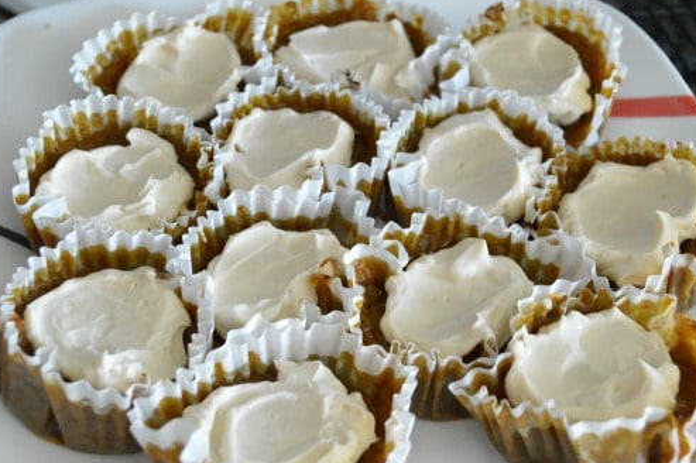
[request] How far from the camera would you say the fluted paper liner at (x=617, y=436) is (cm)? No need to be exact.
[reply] 38 centimetres.
